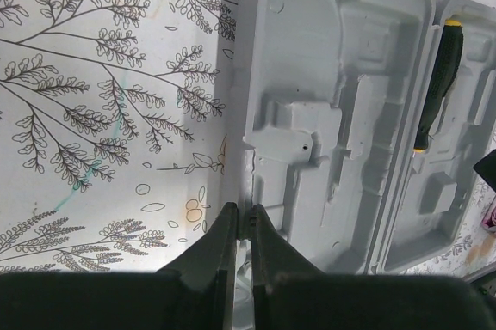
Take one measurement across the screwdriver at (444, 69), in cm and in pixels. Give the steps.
Real size ≈ 8.2 cm
Edges: (424, 151), (457, 22)
Apparent size = √((457 − 424)² + (151 − 22)²) = 133 px
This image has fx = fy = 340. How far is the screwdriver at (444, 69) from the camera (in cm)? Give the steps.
Distance from the camera = focal length × real size / apparent size = 340 × 8.2 / 133 = 21.0 cm
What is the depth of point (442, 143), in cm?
27.7
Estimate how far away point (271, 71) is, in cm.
16.5
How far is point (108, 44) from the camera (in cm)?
12.8
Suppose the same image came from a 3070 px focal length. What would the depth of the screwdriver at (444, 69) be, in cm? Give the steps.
Distance from the camera = focal length × real size / apparent size = 3070 × 8.2 / 133 = 189.3 cm
